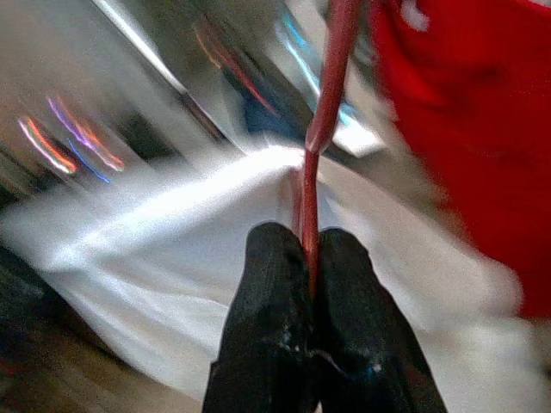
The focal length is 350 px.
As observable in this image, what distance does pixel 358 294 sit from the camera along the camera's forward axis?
65 millimetres

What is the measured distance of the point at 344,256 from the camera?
76 mm

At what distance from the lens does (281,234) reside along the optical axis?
0.252ft

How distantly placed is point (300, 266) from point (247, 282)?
1.2 centimetres

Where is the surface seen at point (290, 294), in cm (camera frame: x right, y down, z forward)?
(0.3, 1.7, 6.2)

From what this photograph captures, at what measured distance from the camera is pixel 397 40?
1.440 ft

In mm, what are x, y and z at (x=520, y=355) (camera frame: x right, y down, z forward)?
(578, 364, 807)

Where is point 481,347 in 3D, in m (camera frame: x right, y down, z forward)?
(0.496, 0.350, 0.821)

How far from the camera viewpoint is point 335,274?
71 millimetres

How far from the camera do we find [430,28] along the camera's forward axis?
366 mm

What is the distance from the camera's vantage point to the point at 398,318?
0.207 feet

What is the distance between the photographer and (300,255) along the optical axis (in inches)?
2.92

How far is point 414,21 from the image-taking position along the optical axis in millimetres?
393
